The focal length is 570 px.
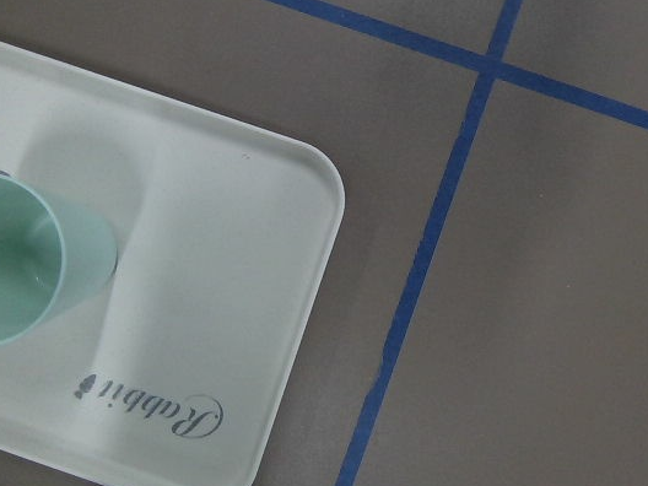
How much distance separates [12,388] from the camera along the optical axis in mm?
347

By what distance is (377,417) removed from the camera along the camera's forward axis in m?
0.340

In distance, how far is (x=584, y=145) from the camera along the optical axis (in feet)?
1.084

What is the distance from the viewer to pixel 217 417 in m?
0.343

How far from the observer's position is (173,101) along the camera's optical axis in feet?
1.094

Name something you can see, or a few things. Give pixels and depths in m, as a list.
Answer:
- cup [10,271]: 0.332 m

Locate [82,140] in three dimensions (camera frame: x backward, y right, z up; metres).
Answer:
(-0.341, -0.144, 0.061)

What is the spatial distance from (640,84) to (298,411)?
0.282 meters

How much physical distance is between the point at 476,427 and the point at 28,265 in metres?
0.283

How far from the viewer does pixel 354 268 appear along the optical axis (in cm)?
33.8

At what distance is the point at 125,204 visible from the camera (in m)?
0.341

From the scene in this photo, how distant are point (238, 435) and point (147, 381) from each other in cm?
6.3

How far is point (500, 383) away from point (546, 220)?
0.332 ft

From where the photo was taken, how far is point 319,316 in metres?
0.340

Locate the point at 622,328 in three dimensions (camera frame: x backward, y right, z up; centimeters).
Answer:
(-33.3, 17.8, -5.1)
